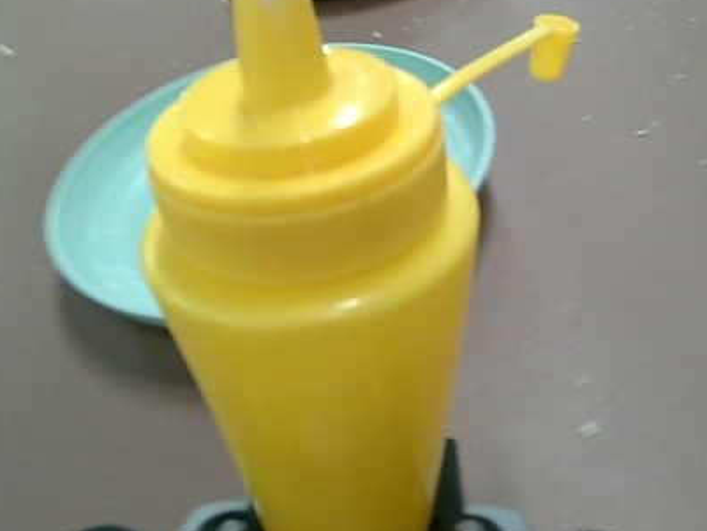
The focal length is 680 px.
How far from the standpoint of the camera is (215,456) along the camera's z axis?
0.236 meters

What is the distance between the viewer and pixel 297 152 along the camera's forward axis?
0.207ft

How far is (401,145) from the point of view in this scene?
0.066 meters

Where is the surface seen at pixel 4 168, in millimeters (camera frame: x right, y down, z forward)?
(-195, -55, 399)

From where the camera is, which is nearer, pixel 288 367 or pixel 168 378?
pixel 288 367

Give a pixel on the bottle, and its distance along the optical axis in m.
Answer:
(312, 316), 0.068 m

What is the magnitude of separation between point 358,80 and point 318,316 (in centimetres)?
2.4

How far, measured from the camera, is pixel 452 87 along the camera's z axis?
0.207 meters

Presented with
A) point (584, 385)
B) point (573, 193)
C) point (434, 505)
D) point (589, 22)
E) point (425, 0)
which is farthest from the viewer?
point (425, 0)

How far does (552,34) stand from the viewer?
0.160 metres

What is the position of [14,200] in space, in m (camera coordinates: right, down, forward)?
(-0.177, -0.035, 0.372)

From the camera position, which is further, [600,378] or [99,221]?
[99,221]

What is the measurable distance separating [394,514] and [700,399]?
0.153m

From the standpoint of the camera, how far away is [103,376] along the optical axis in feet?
0.891

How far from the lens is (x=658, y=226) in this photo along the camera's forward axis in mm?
267

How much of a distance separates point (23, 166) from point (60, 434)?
19.9cm

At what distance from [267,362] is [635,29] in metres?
0.384

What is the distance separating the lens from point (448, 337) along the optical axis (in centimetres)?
7.9
